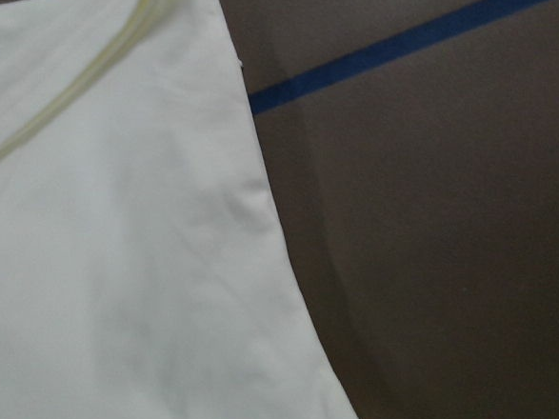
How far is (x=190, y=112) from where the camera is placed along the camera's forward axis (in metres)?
0.199

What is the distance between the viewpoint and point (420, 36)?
17.9 cm

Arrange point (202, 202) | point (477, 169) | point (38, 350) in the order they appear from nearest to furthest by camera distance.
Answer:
point (477, 169)
point (202, 202)
point (38, 350)

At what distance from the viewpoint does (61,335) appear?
0.215m

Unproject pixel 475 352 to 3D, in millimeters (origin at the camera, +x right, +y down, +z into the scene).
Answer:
(73, 54, 166)

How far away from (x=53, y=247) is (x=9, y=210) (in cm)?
3.5

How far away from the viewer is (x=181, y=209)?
19.6 cm

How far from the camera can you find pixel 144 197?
20.4 centimetres

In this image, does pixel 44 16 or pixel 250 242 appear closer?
pixel 250 242

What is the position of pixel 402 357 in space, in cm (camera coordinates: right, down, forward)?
(4.8, 5.8, 17.3)

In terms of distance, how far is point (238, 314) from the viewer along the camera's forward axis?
186 mm

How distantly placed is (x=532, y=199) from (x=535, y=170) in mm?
11

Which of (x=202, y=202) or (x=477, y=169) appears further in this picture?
(x=202, y=202)

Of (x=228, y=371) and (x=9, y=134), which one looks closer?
(x=228, y=371)

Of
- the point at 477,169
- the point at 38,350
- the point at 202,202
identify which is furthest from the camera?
the point at 38,350

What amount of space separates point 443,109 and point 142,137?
13.3cm

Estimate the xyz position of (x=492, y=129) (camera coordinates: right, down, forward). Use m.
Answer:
(0.082, -0.031, 0.169)

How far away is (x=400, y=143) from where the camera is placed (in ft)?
0.585

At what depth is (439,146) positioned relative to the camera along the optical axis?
0.572 feet

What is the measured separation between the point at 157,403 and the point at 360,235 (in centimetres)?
11.8

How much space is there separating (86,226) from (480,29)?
0.195m

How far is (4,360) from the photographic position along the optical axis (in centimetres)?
22.4

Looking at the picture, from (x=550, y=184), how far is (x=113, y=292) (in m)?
0.190
